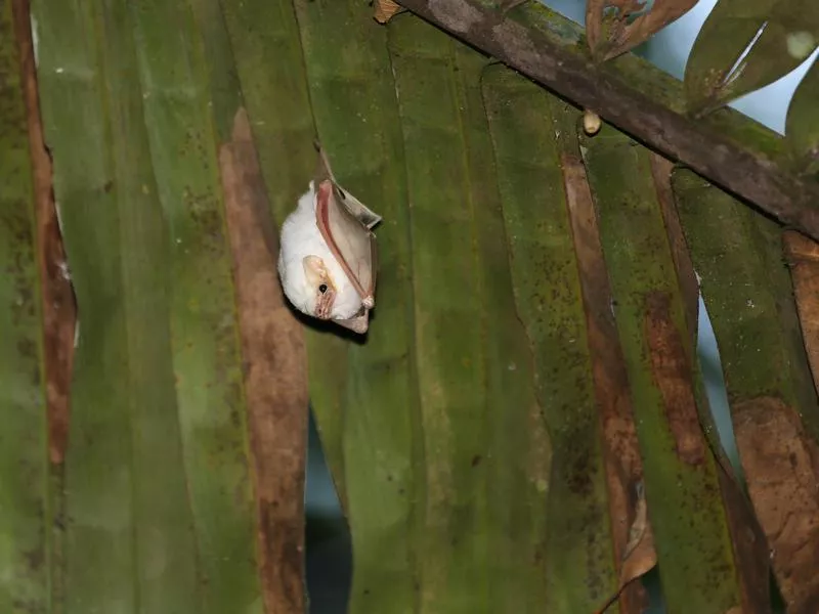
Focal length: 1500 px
I'm about to grab the white bat. How wide is it?
=> 45 mm
I'd like the real length of the white bat, please.
=> 85 mm
How far into the scene is the white bat, counting from the camera?
=> 698 mm
